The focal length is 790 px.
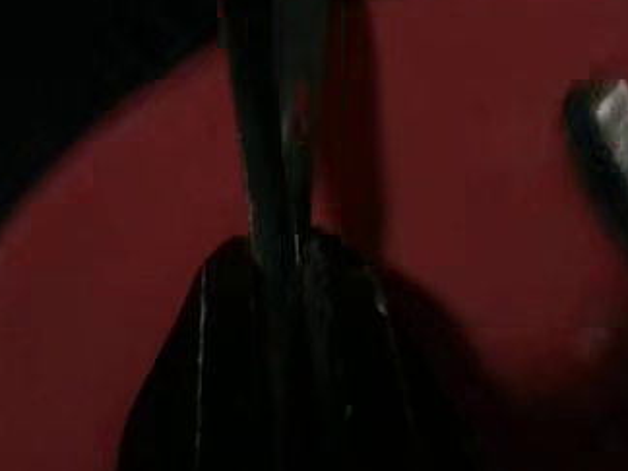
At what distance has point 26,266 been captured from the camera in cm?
12.2

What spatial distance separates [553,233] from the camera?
127 millimetres

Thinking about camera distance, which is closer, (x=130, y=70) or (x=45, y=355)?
(x=45, y=355)

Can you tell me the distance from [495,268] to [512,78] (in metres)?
0.030

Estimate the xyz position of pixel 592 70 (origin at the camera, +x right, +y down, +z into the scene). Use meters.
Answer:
(0.043, -0.026, 0.127)

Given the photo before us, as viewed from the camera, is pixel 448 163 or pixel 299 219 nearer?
pixel 299 219

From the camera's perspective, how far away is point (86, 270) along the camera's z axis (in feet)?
0.401

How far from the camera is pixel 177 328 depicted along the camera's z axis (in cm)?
8.7

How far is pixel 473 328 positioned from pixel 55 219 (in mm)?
66

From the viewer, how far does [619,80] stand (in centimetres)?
12.6

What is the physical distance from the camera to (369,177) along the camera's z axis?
127 millimetres

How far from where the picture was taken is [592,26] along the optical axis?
0.414 feet

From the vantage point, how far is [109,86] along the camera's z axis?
0.153 metres

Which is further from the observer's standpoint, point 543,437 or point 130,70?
point 130,70

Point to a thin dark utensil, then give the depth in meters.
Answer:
[262, 37], 0.111 meters

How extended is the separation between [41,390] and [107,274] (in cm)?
2.0

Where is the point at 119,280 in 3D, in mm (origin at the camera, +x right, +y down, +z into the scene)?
(-31, 7, 122)

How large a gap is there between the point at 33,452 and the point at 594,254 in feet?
0.291
